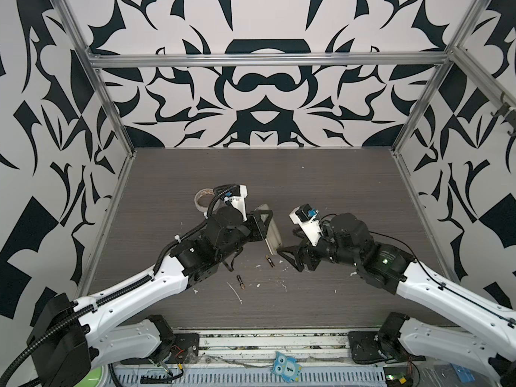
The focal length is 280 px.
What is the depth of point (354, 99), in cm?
110.3
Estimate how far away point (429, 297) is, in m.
0.491
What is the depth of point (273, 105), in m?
1.110
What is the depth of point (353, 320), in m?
0.803
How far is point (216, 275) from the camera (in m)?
0.588
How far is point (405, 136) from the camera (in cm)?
119.1
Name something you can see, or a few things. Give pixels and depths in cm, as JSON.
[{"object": "grey battery cover", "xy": [210, 314], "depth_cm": 81.4}]
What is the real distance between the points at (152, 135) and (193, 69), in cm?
37.2
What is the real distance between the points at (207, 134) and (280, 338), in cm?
80.9
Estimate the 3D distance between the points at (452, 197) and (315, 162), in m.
0.516
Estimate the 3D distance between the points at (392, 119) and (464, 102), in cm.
28.8
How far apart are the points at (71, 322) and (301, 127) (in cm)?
100.8
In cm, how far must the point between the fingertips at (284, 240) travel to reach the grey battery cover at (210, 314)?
31.9
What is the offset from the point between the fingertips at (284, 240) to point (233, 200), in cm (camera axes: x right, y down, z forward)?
-13.0, -11.1, -6.0
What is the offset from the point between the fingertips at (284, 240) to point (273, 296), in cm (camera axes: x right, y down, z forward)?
-2.1, 19.1, 10.7
